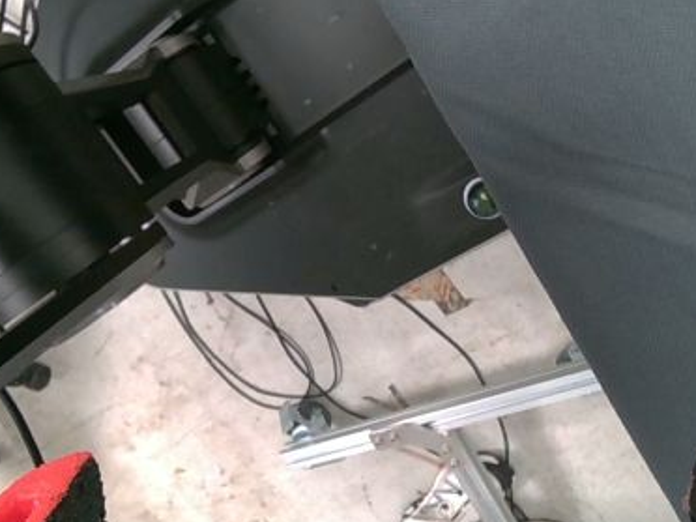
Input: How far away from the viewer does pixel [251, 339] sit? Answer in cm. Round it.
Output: About 146 cm
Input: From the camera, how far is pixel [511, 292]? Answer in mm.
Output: About 1231 mm
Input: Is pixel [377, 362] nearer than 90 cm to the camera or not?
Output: No
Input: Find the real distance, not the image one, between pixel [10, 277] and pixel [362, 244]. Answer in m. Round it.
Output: About 0.55 m
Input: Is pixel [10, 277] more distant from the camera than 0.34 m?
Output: Yes
